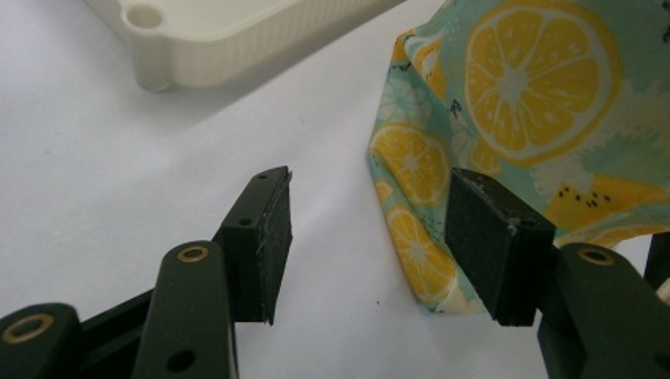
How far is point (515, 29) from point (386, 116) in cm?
9.7

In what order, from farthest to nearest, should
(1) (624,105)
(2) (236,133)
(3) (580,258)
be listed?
(2) (236,133) → (1) (624,105) → (3) (580,258)

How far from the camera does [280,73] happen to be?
7.76 inches

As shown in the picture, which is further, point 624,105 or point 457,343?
point 457,343

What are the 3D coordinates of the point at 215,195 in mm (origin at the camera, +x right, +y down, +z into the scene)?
(-55, 2, 158)

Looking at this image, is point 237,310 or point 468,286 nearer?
point 237,310

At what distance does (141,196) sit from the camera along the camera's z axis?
146 millimetres

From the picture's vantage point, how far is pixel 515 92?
118mm

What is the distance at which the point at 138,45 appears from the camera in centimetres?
13.9

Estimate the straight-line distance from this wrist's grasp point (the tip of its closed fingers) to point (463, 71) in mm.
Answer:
70

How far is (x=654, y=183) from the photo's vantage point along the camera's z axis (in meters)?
0.09

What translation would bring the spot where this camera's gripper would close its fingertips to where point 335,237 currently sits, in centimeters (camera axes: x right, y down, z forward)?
(-0.9, 2.2, 6.0)

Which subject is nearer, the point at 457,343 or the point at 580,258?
the point at 580,258

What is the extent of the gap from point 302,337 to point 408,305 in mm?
56

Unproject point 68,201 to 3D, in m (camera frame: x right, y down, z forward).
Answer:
(-0.106, 0.005, 0.136)

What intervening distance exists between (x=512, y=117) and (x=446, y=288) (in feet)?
0.27

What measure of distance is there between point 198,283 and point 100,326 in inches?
0.79

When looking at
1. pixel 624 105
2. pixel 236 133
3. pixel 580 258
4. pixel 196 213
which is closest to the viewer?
pixel 580 258

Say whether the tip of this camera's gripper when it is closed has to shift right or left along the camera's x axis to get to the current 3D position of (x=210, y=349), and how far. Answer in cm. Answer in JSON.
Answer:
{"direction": "left", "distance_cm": 2.8}

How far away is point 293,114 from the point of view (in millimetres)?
190

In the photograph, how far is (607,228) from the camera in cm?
10.4

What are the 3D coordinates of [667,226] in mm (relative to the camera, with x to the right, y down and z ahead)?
(93, 10, 96)

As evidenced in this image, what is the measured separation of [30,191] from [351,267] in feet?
0.45

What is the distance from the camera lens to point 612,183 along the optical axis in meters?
0.10

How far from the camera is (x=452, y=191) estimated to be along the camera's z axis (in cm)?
10.3

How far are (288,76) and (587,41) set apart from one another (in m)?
0.14

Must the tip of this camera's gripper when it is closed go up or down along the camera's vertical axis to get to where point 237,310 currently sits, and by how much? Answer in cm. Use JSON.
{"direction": "down", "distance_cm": 2.6}
